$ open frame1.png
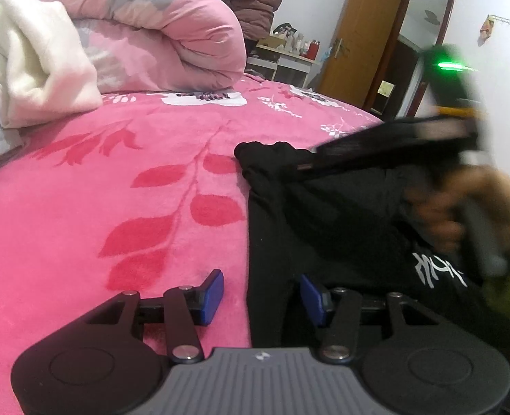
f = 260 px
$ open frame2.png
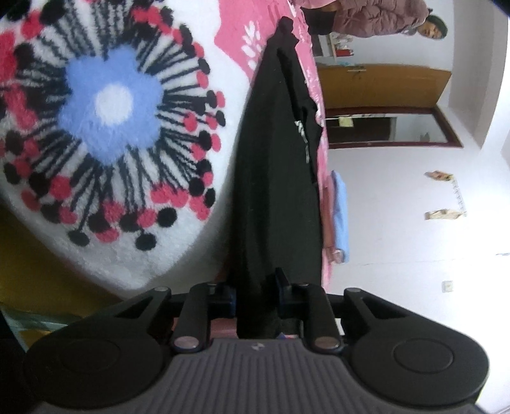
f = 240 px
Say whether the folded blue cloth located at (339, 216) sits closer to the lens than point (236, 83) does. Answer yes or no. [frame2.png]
no

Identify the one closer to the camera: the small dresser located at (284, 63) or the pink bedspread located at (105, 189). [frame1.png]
the pink bedspread

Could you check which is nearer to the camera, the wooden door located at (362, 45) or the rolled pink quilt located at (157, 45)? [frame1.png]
the rolled pink quilt

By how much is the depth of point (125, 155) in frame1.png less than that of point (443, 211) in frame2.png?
1.281 meters

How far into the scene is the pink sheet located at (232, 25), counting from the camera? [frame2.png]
0.132 meters

